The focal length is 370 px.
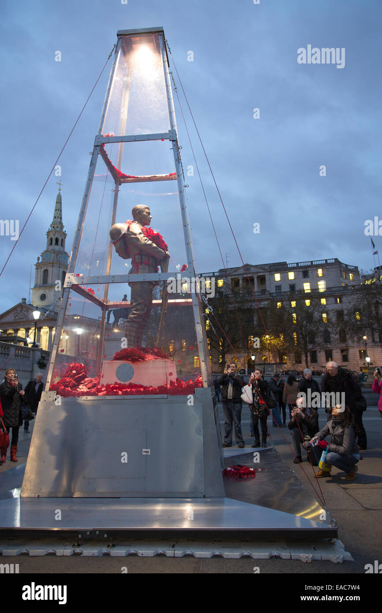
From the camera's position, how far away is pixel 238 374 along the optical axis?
364 inches

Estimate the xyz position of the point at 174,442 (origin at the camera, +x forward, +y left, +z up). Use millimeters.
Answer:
(4254, 183, -1545)

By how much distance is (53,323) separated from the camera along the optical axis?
4288 cm

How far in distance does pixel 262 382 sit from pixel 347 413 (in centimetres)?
350

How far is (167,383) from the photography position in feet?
16.3

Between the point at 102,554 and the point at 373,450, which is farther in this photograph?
the point at 373,450

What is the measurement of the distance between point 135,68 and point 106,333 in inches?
181

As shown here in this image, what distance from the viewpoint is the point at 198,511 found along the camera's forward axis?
365 cm

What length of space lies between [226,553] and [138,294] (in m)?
3.47

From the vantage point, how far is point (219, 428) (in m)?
5.07

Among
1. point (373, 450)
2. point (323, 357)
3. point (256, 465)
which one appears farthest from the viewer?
point (323, 357)

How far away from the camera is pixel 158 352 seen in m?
5.30

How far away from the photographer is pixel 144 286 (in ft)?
18.1

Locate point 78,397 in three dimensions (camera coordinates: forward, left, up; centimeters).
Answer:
(461, 139, -112)

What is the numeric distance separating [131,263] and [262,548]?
4.12 metres

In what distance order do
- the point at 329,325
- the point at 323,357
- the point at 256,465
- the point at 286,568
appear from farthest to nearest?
the point at 323,357 → the point at 329,325 → the point at 256,465 → the point at 286,568

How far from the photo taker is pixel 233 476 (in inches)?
203

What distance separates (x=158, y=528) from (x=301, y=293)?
207ft

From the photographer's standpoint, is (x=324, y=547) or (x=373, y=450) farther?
(x=373, y=450)

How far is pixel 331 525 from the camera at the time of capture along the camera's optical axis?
10.6 feet

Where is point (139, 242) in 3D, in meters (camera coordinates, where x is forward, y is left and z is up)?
(5.63, 0.78, 0.96)

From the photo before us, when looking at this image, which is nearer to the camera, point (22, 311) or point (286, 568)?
point (286, 568)
